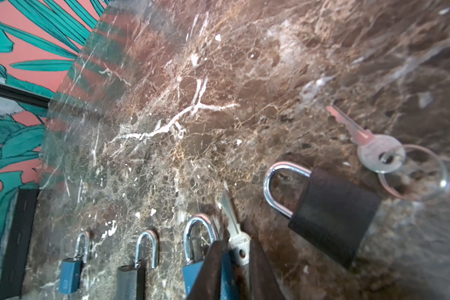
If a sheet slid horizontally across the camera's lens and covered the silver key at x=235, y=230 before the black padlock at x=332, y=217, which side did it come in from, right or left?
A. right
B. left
B
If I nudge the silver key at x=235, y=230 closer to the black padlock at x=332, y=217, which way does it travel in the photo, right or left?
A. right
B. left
A
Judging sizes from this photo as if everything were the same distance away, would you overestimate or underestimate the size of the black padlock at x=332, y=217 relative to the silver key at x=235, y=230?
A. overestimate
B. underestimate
A
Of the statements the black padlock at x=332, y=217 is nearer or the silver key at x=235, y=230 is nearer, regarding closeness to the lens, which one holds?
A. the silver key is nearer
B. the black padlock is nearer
B
